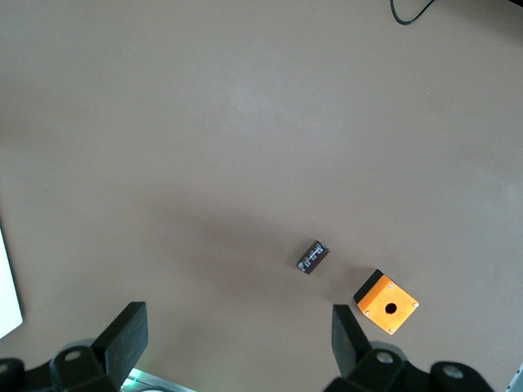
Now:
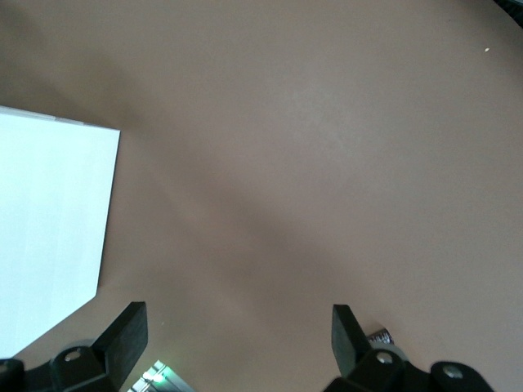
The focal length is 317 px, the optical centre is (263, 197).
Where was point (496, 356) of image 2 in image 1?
[426, 224]
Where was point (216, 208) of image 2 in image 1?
[107, 186]
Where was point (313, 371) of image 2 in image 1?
[268, 311]
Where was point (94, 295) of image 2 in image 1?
[20, 323]
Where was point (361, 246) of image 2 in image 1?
[260, 168]
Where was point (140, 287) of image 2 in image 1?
[67, 296]
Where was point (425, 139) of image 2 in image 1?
[275, 42]
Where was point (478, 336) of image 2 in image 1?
[403, 212]
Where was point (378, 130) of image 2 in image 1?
[229, 49]
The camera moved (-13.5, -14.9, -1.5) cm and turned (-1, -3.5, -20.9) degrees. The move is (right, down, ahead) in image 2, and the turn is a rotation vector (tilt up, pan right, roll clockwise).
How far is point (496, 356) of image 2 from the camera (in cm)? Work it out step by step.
Match in image 1: (426, 224)
Lens distortion: small
Without the rotation = (426, 224) rotated by (1, 3.5, 20.9) degrees = (430, 281)
Disparity in y = 281 - 356 = -75 px
Pixels from centre = 281 - 197 = 84 px
Depth = (focal length * move down - pixels from centre * move ahead) / disparity = (317 * (-14.9) - 84 * (-1.5)) / (-75) = (-4723.3 - (-126)) / (-75) = -4597.3 / (-75) = 61.3 cm
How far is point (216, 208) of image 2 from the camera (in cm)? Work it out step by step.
Match in image 1: (107, 186)
Lens distortion: small
Without the rotation = (107, 186) rotated by (1, 3.5, 20.9) degrees = (144, 131)
Disparity in y = 131 - 208 = -77 px
Pixels from centre = 131 - 197 = -66 px
Depth = (focal length * move down - pixels from centre * move ahead) / disparity = (317 * (-14.9) - (-66) * (-1.5)) / (-77) = (-4723.3 - 99) / (-77) = -4822.3 / (-77) = 62.6 cm
